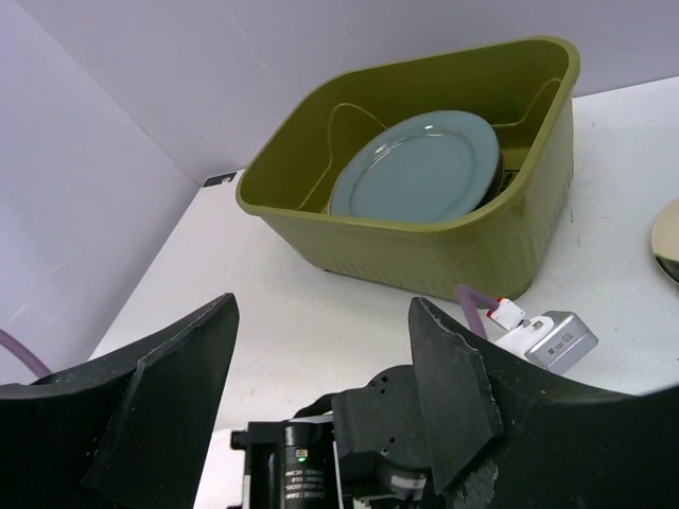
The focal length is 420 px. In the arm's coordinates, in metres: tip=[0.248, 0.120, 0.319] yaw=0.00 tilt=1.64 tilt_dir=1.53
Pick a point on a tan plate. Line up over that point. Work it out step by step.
Tan plate: pixel (659, 232)
Where the gripper would land: (507, 504)
Gap right in the image ≈ 0.208 m
Gap up in the image ≈ 0.212 m
Image right, in the arm's axes = (cos(yaw), sin(yaw)) = (cos(0.00), sin(0.00)) = (1.000, 0.000)
Image up, in the arm's axes = (-sin(yaw), cos(yaw)) = (0.000, 1.000)
Move = gap right × image right + gap up × image up = 0.208 × (1.000, 0.000) + 0.212 × (0.000, 1.000) = (0.208, 0.212) m
Goal = tip + move = (0.248, 0.120) + (0.208, 0.212) = (0.456, 0.332) m
Length of the move = √(0.208² + 0.212²) = 0.297 m
Lined up already (within 0.02 m)? 0.297 ≥ 0.02, so no
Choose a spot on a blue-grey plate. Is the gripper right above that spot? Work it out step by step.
Blue-grey plate: pixel (428, 170)
Where the gripper would land: (507, 504)
Gap right in the image ≈ 0.017 m, ignoring height (the point only appears left of the landing spot because of the viewpoint)
Gap up in the image ≈ 0.338 m
Image right, in the arm's axes = (cos(yaw), sin(yaw)) = (cos(0.00), sin(0.00)) = (1.000, 0.000)
Image up, in the arm's axes = (-sin(yaw), cos(yaw)) = (0.000, 1.000)
Move = gap right × image right + gap up × image up = 0.017 × (1.000, 0.000) + 0.338 × (0.000, 1.000) = (0.017, 0.338) m
Goal = tip + move = (0.248, 0.120) + (0.017, 0.338) = (0.265, 0.458) m
Length of the move = √(0.017² + 0.338²) = 0.338 m
Lined up (within 0.02 m)? 0.338 ≥ 0.02, so no
